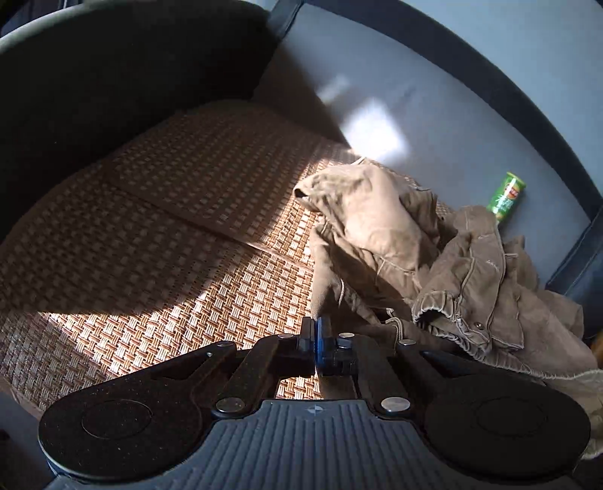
is the spot at pixel column 71, row 281 nearer to camera compared to the spot at pixel column 311, row 91
Write 1 for yes and 0 for no.
1
please estimate depth for the spot at pixel column 167, row 42
Answer in a sentence.
Relative to the camera, the spot at pixel column 167, row 42 sits at a depth of 30.1 centimeters.
Of the spot at pixel column 247, row 171 and the spot at pixel column 399, row 23, which has the smaller depth? Answer in a sentence.
For the spot at pixel column 247, row 171 versus the spot at pixel column 399, row 23, closer to the camera is the spot at pixel column 247, row 171.
Do you think the spot at pixel column 476, row 189 or the spot at pixel column 181, row 65 is closer to the camera? Answer in a sentence.
Of the spot at pixel column 476, row 189 and the spot at pixel column 181, row 65, the one in front from the camera's view is the spot at pixel column 181, row 65.
Estimate the real-world distance between the spot at pixel column 311, row 91 and the spot at pixel column 399, row 23. Answer in a sentence.
The vector from the spot at pixel column 311, row 91 to the spot at pixel column 399, row 23 has a length of 30.5 centimeters.
Work out how far the spot at pixel column 181, row 65 is from the spot at pixel column 476, row 189. Answer in a sentence.
The distance separating the spot at pixel column 181, row 65 and the spot at pixel column 476, row 189 is roughly 80.7 centimeters.
How far apart, point to point, are the spot at pixel column 167, row 42 and the spot at pixel column 247, row 171? Answer in a sentence.
The straight-line distance between the spot at pixel column 167, row 42 and the spot at pixel column 247, row 171 is 26.5 centimeters.
